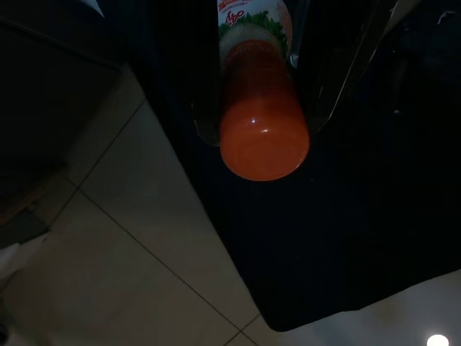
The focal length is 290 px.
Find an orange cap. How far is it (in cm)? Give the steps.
Position in the image: (263, 130)
Endpoints: (224, 110), (301, 110)
Span in pixels = 301 - 224 = 77 px
Real span: about 1.9 cm
Depth = focal length * real span / span in pixels = 290 * 1.9 / 77 = 7.2 cm
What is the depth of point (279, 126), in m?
0.066
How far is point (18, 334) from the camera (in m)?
0.976
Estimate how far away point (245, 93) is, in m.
0.072
